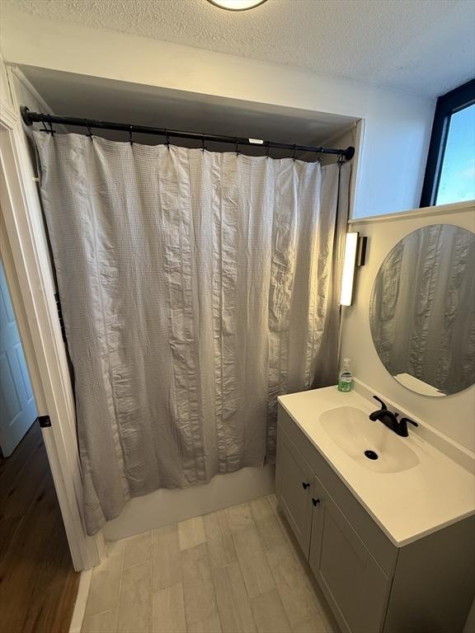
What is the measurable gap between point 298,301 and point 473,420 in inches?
36.3

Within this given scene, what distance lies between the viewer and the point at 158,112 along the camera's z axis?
1315mm

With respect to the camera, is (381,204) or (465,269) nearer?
(465,269)

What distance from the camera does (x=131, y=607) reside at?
1.31m

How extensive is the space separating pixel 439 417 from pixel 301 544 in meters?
0.98

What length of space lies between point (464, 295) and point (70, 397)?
1.76 meters

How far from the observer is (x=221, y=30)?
101cm

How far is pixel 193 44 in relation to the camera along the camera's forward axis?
1.09m

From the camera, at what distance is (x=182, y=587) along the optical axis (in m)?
1.40

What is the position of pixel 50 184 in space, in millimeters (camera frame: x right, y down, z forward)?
(-768, -544, 1106)

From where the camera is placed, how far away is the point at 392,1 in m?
0.89

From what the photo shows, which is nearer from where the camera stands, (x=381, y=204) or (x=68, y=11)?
(x=68, y=11)

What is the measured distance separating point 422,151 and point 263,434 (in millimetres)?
1909

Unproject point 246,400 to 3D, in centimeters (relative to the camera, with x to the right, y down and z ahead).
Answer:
(6, 51, 161)

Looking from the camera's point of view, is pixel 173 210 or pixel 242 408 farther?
pixel 242 408

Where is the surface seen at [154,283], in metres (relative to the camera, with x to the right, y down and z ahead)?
(-0.40, -0.16, 1.31)

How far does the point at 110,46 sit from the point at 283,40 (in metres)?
0.67

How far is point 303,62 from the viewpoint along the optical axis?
119 centimetres

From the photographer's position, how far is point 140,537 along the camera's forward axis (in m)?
1.65

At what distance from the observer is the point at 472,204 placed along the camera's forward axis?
3.24 feet

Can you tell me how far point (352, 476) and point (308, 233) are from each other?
1180mm
